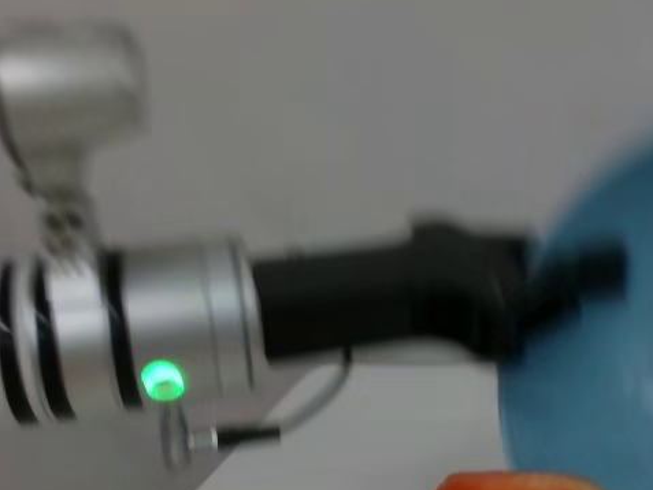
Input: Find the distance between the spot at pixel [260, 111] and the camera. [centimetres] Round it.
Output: 59 centimetres
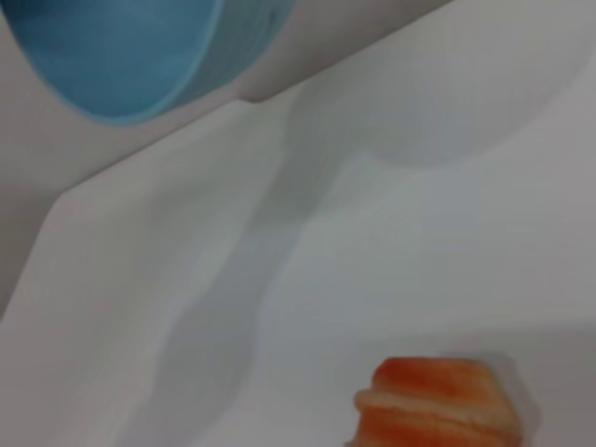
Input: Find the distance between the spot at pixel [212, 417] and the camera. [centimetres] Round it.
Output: 36 centimetres
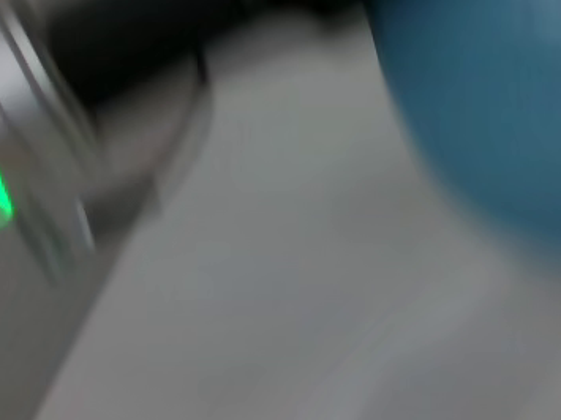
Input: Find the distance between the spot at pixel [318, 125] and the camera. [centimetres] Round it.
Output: 70 centimetres
